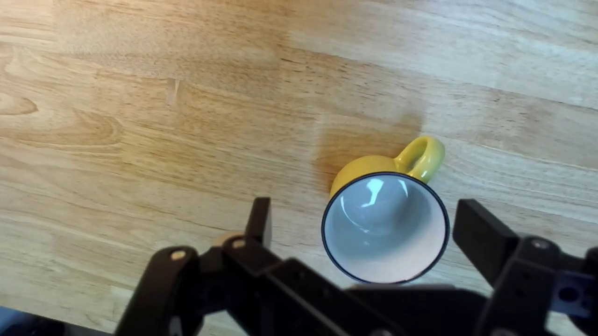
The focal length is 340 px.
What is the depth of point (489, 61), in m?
0.304
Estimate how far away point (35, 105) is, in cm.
36.0
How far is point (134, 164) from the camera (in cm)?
36.5
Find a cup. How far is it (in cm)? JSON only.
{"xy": [385, 220], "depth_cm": 33.7}
